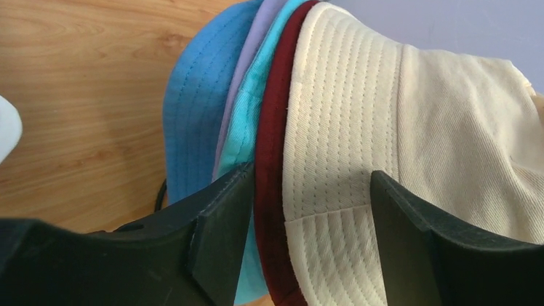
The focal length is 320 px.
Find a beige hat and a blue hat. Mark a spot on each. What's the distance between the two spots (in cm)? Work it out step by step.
Beige hat: at (433, 116), depth ≈ 14.9 cm
Blue hat: at (198, 84), depth ≈ 15.2 cm
Gap in the image plane ≈ 11.4 cm
Depth gap = 15.2 - 14.9 = 0.3 cm
Distance = sqrt(gap in the image plane^2 + depth gap^2) = sqrt(11.4^2 + 0.3^2) = 11.4 cm
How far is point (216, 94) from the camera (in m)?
0.152
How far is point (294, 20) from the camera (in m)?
0.161
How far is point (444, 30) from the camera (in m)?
0.624
